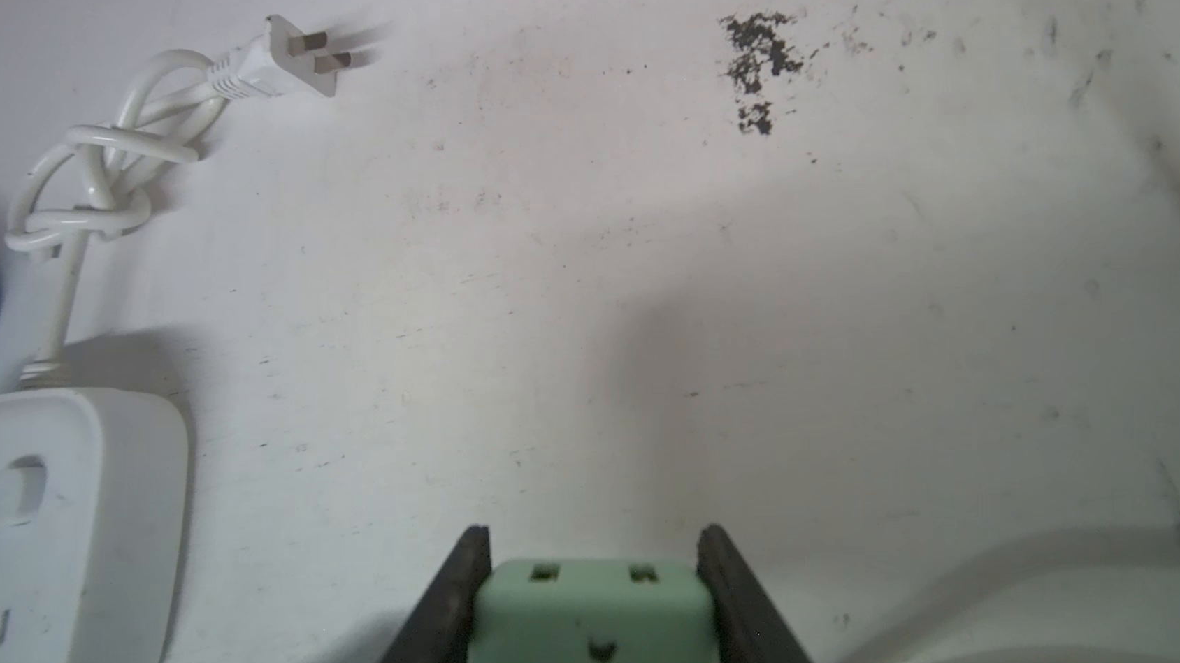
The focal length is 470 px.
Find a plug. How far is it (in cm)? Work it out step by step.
Pixel: (286, 62)
Edge pixels: (223, 57), (350, 54)
Apparent size = √((350 - 223)² + (57 - 54)²) = 127 px
Real size ≈ 4.8 cm
Depth = focal length × real size / apparent size = 470 × 4.8 / 127 = 17.8 cm
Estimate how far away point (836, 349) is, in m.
0.137
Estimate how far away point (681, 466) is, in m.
0.137
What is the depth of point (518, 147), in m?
0.174
